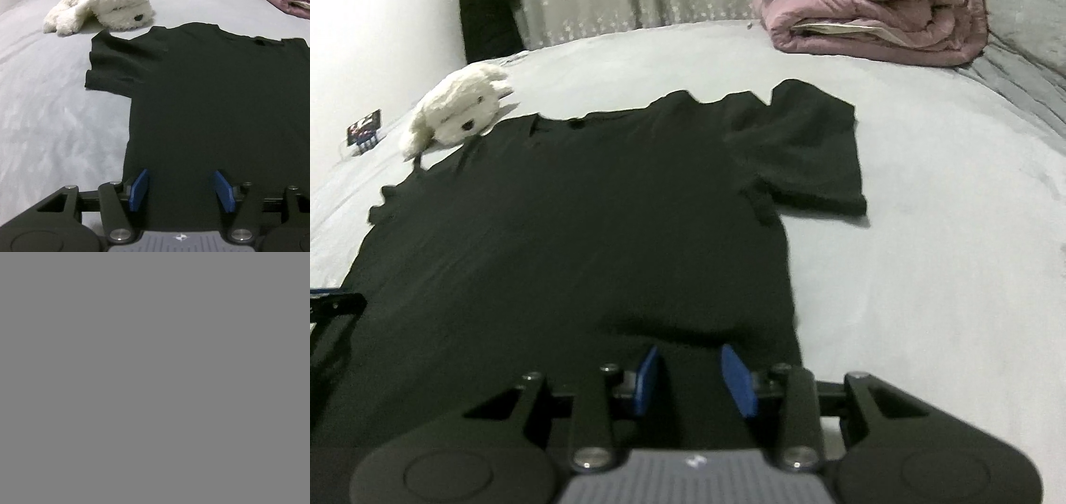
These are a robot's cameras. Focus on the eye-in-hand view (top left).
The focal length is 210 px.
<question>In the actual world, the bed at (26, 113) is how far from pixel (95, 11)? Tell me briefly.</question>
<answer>Straight-line distance, the bed at (26, 113) to pixel (95, 11): 26.4 centimeters.</answer>
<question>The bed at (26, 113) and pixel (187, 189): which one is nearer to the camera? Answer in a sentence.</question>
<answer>Between the bed at (26, 113) and pixel (187, 189), the one that comes first in depth is pixel (187, 189).</answer>
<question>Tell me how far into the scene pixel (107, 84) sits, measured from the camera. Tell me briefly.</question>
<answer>From the lens, pixel (107, 84) is about 24.1 centimeters away.</answer>
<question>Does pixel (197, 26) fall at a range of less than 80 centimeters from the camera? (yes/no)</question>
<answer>yes</answer>
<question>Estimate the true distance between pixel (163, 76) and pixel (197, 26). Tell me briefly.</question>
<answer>The Euclidean distance from pixel (163, 76) to pixel (197, 26) measures 18.5 centimeters.</answer>
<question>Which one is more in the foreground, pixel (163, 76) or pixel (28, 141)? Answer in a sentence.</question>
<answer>Weighing pixel (163, 76) against pixel (28, 141) for camera distance, the nearer is pixel (28, 141).</answer>
